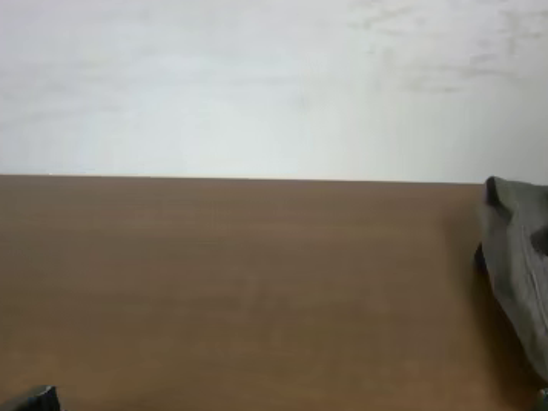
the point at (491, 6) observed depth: 51.5 cm
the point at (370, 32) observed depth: 54.8 cm
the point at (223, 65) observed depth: 59.2 cm
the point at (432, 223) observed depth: 51.7 cm
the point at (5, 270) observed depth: 47.6 cm
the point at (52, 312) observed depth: 41.4 cm
